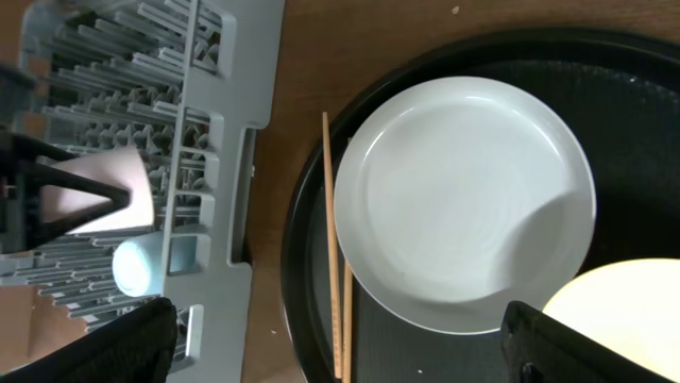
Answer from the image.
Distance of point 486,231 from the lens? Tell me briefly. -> Measured from the camera, point 486,231 is 9.9 inches away.
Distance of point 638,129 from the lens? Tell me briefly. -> Measured from the camera, point 638,129 is 8.2 inches away.
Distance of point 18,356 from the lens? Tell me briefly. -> Measured from the camera, point 18,356 is 29.8 inches away.
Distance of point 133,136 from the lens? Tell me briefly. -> Measured from the camera, point 133,136 is 20.4 inches away.
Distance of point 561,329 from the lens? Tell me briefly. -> Measured from the camera, point 561,329 is 2.9 inches away.
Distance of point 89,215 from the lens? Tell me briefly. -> Measured from the camera, point 89,215 is 11.0 inches away.
